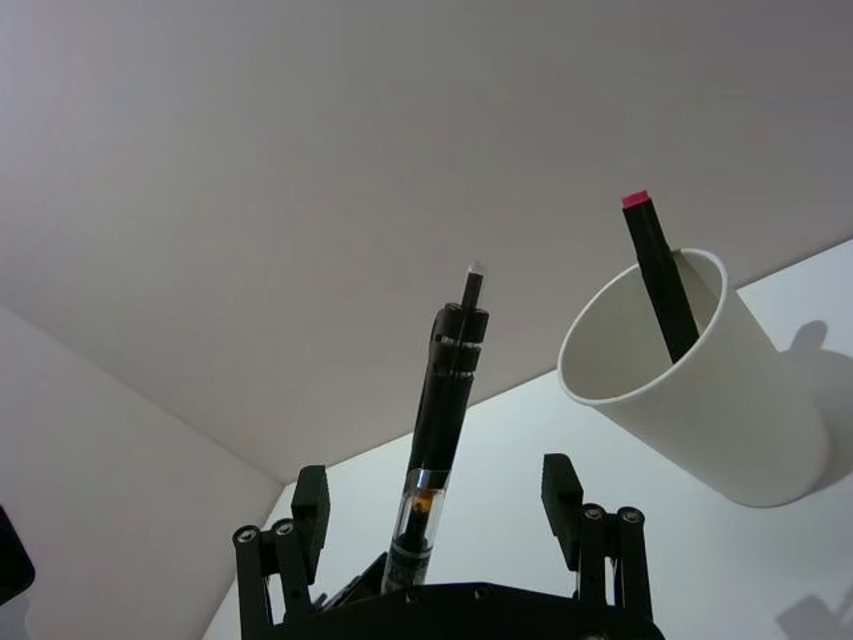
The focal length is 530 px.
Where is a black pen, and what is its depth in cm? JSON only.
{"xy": [457, 332], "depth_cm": 14.0}
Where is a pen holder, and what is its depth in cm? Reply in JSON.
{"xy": [724, 412], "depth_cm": 21.1}
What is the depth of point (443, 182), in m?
0.38
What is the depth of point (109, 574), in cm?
64.4
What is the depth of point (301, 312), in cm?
53.0
